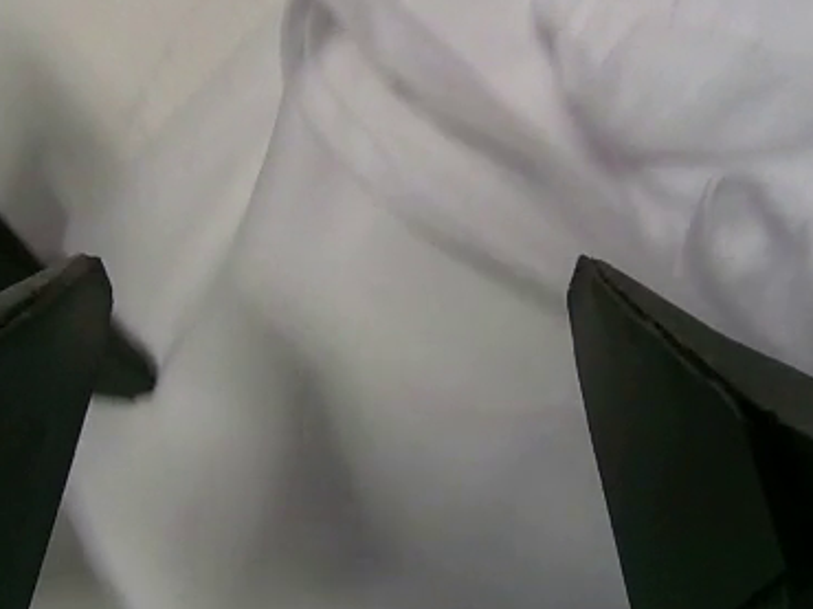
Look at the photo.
Along the gripper's pointing direction, would the white cloth at [713, 18] lie beyond a 10 centimetres advance? Answer: No.
Would a move to the left bring the gripper in line with the white cloth at [713, 18]? Answer: No.
